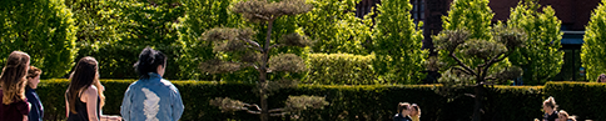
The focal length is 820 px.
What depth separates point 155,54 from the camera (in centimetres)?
676

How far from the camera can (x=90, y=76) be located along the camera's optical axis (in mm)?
7371

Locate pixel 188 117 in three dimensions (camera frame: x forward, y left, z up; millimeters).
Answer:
(19643, 2679, -1358)

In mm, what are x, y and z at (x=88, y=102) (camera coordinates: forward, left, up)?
(7313, 1849, -369)

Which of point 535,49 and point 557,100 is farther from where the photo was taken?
point 535,49

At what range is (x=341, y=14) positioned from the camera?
33858 millimetres

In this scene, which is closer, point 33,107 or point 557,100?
point 33,107

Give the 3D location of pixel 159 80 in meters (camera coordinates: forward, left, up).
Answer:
(6.78, 1.15, -0.16)

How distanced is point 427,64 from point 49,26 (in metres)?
9.00

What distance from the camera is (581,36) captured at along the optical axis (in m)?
35.1

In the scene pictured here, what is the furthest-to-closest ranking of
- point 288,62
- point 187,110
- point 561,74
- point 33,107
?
point 561,74, point 187,110, point 288,62, point 33,107

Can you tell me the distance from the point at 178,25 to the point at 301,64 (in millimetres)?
7724

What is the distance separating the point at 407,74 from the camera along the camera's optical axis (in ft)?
82.7

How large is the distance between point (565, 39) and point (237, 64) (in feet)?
74.1

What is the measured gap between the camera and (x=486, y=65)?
58.6ft

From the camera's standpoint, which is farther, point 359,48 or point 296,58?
point 359,48

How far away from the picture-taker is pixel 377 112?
65.1ft

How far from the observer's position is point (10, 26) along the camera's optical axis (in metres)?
19.7

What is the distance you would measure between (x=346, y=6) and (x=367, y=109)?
14.7m

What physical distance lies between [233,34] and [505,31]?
21.4ft

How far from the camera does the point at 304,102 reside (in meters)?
15.5

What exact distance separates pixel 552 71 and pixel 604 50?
366 cm

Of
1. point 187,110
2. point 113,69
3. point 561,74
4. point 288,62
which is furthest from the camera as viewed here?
point 561,74
